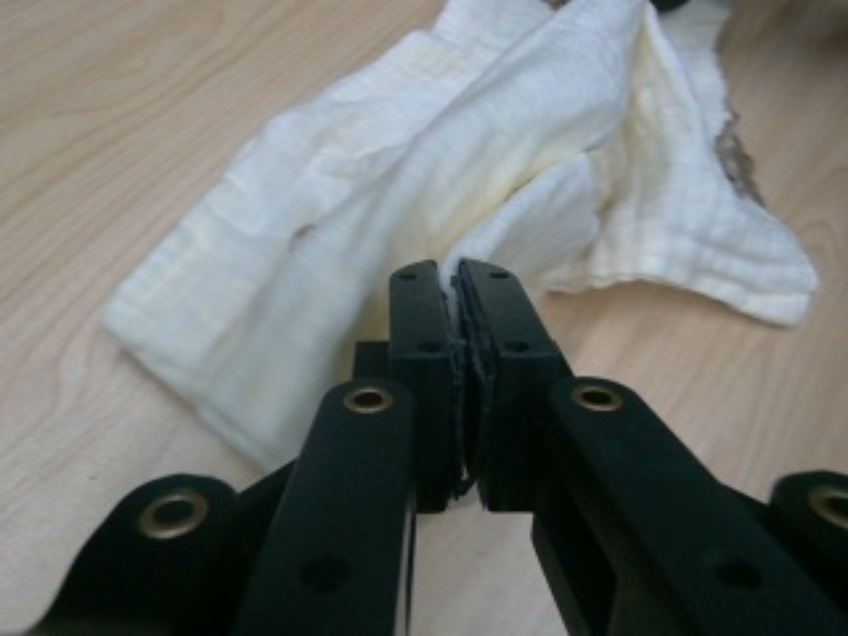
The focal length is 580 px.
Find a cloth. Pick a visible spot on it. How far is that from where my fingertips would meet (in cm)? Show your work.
Where the fingertips would meet: pixel (459, 328), depth ≈ 11.2 cm
Cloth: pixel (507, 149), depth ≈ 16.0 cm
Ahead = object depth − fingertip depth = 16.0 − 11.2 = 4.8 cm
Right of the fingertips ≈ 1.8 cm
Down from the fingertips ≈ -4.9 cm
Straight-line distance = √(ahead² + right² + down²) = √(4.8² + 1.8² + (-4.9)²) = 7.1 cm
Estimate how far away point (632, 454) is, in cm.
6.4
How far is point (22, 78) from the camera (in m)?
0.20
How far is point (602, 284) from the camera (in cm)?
18.4
